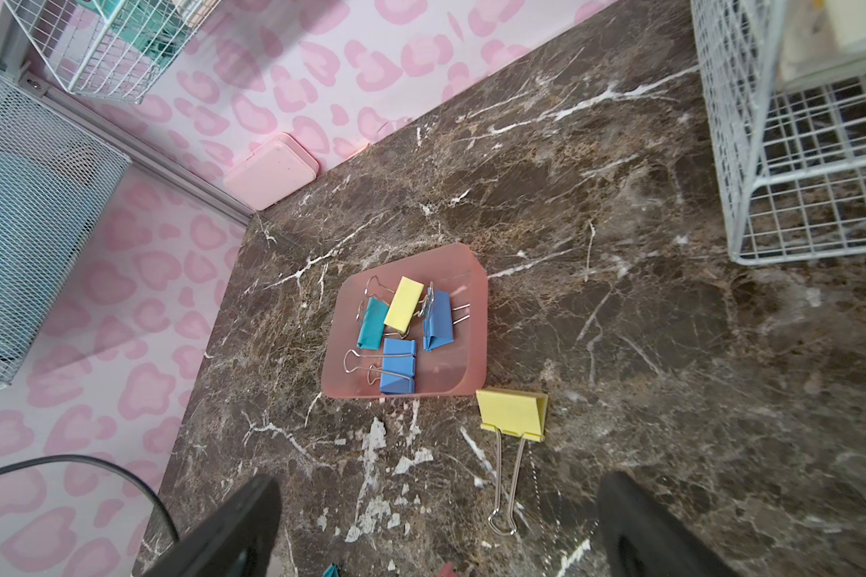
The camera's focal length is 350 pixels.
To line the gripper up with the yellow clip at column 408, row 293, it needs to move 2.9 centimeters to the left.
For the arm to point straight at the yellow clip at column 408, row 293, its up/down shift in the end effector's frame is 7.4 centimeters down.
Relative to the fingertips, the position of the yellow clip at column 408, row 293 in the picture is higher.
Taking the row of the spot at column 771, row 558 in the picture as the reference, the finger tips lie above it.
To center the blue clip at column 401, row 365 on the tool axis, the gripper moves 3.4 centimeters to the left and 12.6 centimeters down.
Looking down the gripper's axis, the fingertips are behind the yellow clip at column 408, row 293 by 26.1 centimeters.
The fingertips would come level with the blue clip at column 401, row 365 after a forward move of 21.7 centimeters.
